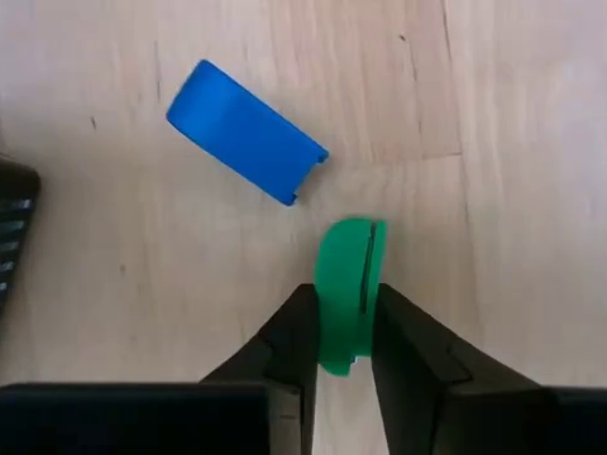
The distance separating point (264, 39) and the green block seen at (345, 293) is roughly 7.5 centimeters.
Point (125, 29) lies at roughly 12.4 centimeters from the camera.
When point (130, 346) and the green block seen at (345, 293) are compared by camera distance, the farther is point (130, 346).
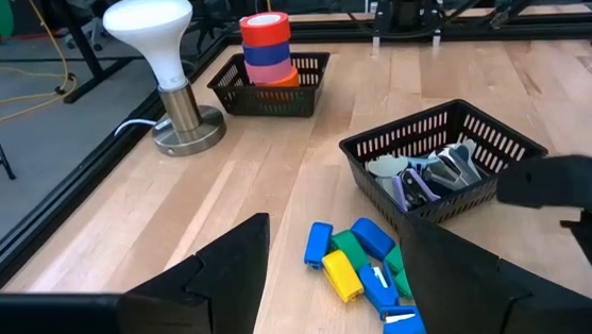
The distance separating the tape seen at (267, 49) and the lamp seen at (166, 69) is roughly 12.5 centimeters.
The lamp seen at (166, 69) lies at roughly 41.1 centimeters from the camera.
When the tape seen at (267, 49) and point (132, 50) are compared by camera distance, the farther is point (132, 50).
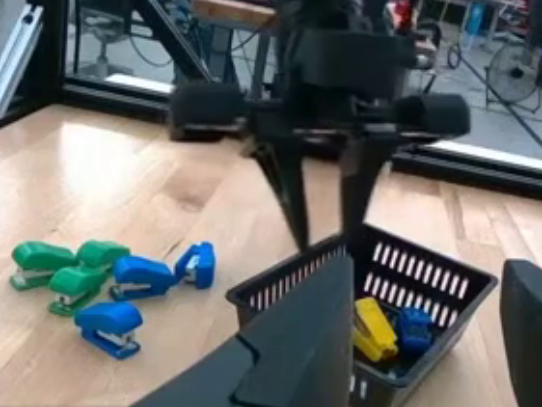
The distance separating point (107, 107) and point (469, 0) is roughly 414.3 centimeters.
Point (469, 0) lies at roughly 433.6 centimeters from the camera.
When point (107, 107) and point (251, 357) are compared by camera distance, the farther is point (107, 107).
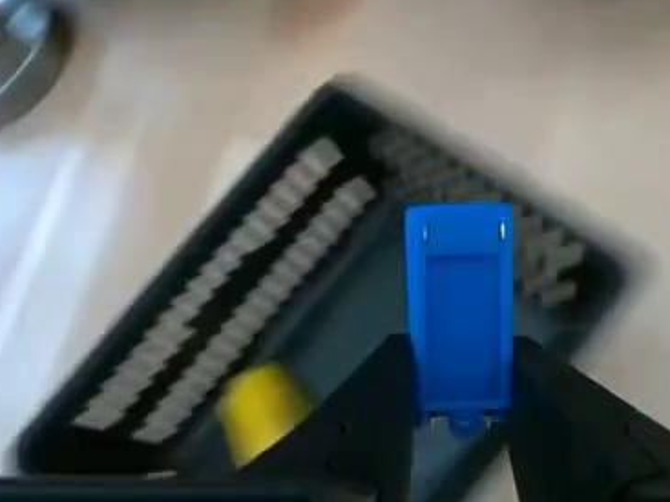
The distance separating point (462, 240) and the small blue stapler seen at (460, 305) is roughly 1.0 centimeters.
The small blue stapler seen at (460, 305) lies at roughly 9.2 centimeters from the camera.
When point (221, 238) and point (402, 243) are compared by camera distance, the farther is point (402, 243).
